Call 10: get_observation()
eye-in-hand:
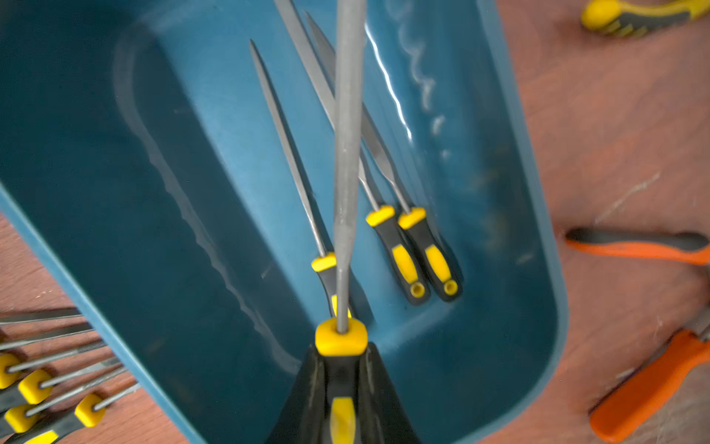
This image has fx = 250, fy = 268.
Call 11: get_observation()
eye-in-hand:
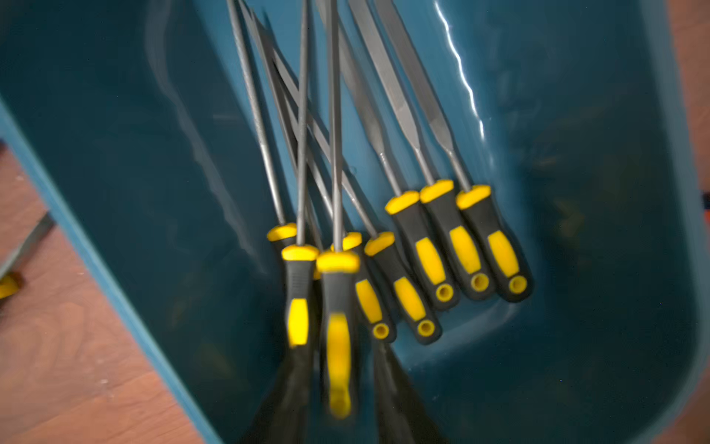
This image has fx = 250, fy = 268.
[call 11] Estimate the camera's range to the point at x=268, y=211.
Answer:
12.9 centimeters
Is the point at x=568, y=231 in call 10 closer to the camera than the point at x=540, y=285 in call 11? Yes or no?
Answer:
no
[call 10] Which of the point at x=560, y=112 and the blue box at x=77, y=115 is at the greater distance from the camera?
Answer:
the point at x=560, y=112
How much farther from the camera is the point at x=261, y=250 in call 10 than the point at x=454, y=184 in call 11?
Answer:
2.4 centimeters
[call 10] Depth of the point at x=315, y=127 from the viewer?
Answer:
13.6 centimeters
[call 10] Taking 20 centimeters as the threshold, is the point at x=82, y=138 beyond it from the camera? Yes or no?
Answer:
no
